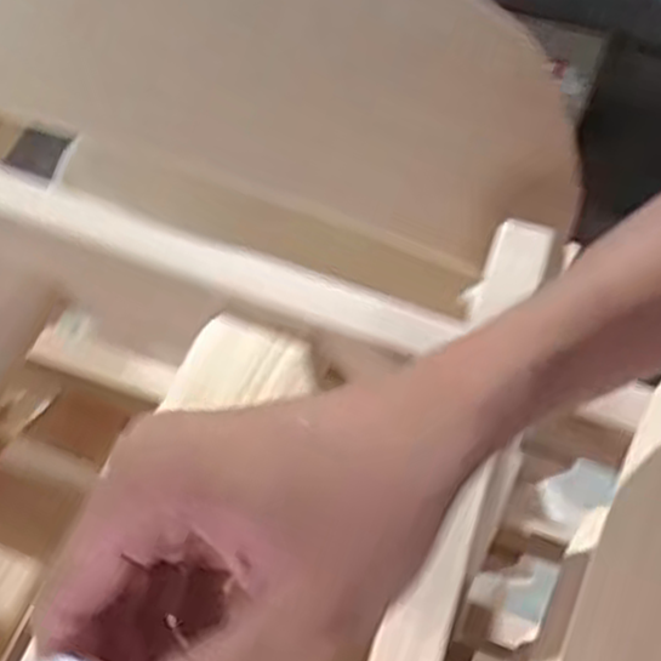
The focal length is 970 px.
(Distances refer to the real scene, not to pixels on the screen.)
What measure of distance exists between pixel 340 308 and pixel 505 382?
12.38 inches

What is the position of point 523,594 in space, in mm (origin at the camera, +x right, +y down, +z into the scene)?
(182, 250, 919)

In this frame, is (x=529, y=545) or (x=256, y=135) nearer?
(x=256, y=135)

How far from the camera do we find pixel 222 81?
595mm

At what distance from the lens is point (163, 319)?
642mm

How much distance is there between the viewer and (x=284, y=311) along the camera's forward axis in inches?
22.55

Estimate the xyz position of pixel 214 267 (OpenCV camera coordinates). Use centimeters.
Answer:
(-7.1, -3.8, 58.4)

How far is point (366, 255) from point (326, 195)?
0.044 meters

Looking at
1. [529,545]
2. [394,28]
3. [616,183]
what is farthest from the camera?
[616,183]

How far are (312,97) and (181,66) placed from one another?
0.086 metres

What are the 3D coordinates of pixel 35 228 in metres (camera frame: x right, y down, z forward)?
(-0.187, -0.065, 0.606)

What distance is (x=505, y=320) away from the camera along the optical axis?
284 mm

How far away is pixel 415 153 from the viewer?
1.924 ft

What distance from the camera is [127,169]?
62.0 centimetres

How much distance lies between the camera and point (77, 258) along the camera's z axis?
61.8cm

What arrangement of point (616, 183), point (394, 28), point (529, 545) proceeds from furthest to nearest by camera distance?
point (616, 183) > point (529, 545) > point (394, 28)

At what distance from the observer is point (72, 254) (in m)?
0.614

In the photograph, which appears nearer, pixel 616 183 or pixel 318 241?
pixel 318 241

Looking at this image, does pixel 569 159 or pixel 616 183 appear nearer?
pixel 569 159

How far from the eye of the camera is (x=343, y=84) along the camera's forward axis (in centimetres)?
58.3

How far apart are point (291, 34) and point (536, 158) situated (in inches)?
6.60

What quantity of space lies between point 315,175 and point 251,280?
0.077 m

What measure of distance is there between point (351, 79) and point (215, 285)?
14.9cm
